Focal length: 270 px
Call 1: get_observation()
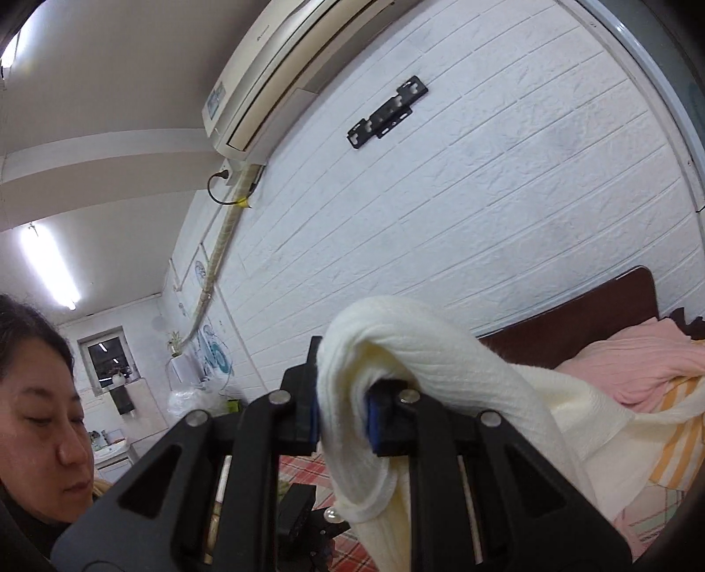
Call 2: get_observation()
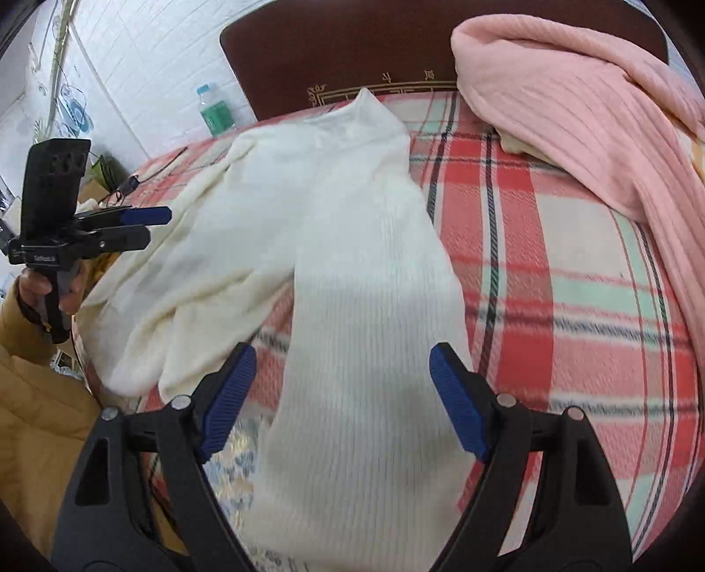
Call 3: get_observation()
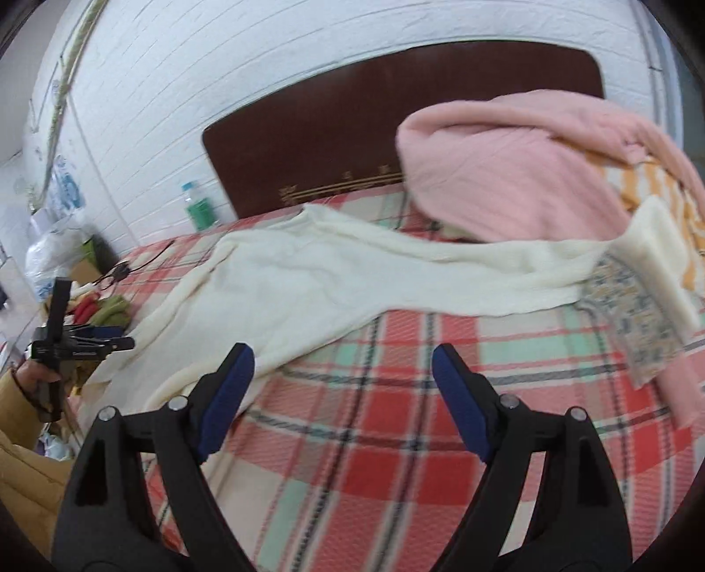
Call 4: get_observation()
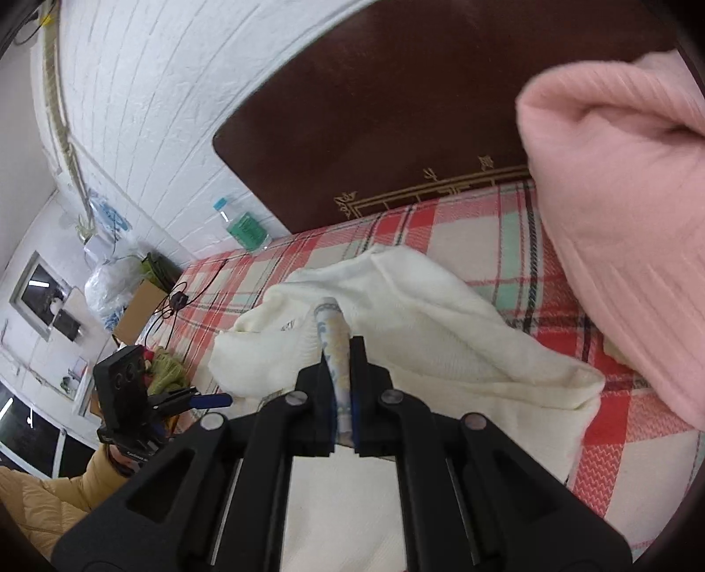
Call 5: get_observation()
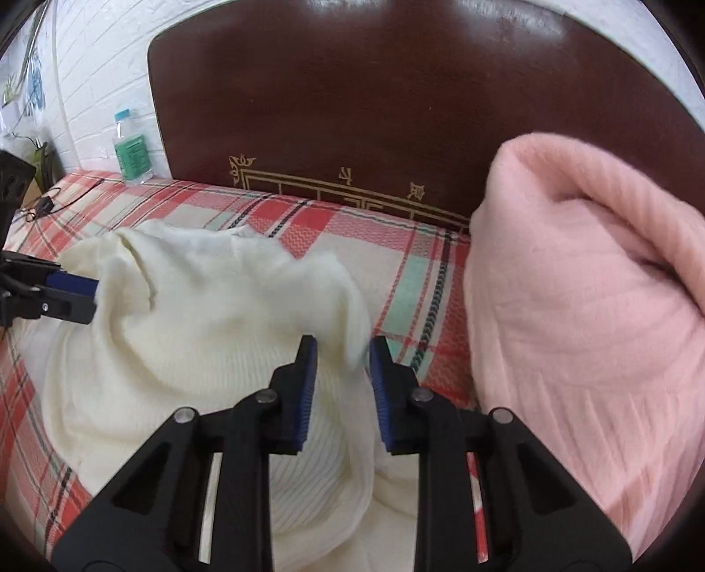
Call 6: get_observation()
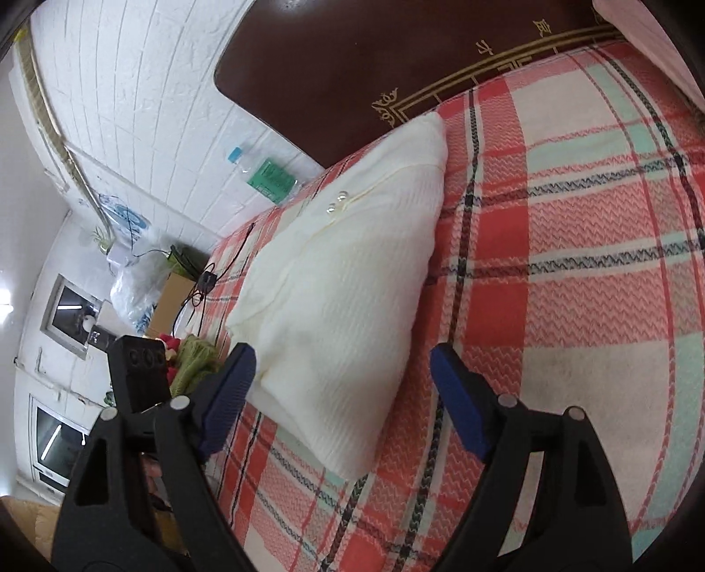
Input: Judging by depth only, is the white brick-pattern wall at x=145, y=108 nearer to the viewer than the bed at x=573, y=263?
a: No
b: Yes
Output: a
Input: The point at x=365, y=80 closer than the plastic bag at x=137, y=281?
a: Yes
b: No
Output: a
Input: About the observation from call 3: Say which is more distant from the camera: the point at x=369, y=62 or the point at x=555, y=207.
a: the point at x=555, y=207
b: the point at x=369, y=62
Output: b
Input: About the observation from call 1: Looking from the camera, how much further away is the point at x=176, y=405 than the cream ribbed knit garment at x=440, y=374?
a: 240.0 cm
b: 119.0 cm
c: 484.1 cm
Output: b
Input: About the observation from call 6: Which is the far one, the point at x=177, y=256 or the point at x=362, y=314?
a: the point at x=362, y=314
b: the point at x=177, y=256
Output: b
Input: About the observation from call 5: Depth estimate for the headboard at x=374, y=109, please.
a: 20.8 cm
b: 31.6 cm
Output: a
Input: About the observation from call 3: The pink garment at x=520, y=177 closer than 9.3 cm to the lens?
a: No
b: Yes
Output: a
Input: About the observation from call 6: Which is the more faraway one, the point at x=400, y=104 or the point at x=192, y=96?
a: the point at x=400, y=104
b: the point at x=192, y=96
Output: b
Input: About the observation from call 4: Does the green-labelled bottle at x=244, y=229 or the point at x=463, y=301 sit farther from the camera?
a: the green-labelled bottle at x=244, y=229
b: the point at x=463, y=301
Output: a
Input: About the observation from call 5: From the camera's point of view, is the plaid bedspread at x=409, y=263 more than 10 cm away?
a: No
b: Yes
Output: b
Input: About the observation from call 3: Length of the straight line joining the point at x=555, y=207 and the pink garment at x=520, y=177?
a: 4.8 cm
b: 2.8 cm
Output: a
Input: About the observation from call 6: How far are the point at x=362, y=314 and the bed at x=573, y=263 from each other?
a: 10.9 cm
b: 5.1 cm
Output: a
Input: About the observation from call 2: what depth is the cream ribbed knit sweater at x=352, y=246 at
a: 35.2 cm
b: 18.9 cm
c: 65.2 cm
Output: b
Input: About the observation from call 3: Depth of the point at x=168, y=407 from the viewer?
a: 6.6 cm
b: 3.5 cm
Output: a
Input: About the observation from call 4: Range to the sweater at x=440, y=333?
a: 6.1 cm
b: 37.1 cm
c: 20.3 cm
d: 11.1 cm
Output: c
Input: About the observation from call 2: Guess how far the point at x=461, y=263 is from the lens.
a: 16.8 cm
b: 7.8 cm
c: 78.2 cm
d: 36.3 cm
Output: a
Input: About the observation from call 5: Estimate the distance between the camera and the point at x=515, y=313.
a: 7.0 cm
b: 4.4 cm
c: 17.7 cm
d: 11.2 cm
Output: d
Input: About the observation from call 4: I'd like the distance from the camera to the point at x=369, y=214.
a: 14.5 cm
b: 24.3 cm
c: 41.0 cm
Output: c
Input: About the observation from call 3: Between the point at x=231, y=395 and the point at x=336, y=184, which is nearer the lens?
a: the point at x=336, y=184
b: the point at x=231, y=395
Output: b
